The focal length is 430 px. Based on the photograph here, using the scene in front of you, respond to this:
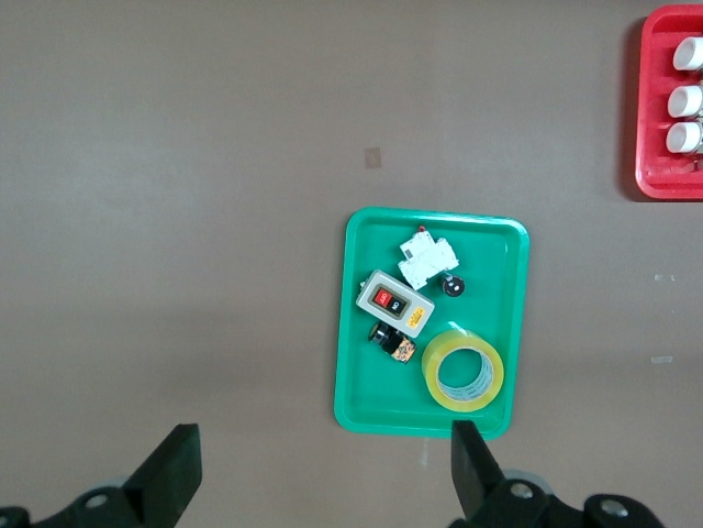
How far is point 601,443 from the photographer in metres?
0.659

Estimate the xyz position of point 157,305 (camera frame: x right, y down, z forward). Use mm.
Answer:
(-299, 55, 642)

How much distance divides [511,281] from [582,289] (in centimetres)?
11.5

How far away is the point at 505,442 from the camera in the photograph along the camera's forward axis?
0.660m

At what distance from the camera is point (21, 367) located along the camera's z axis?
65.1cm

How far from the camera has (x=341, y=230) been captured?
2.068 feet

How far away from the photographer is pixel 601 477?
663 mm

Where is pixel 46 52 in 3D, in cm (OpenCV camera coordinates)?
(-44.4, -31.1, 60.9)

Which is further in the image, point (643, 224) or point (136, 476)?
point (643, 224)

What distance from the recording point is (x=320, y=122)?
61.6 cm

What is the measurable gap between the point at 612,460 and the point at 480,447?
69.2 cm

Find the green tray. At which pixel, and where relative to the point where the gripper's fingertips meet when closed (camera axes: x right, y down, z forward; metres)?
(375, 396), offset (0.041, 0.134, 0.489)

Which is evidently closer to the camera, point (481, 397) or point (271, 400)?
point (481, 397)

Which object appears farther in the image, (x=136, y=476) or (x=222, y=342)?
(x=222, y=342)

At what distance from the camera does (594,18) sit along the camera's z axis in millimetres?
601

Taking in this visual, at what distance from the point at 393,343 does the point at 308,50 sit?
44.0 cm

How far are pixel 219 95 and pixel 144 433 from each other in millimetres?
528

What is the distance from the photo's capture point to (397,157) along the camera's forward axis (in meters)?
0.620
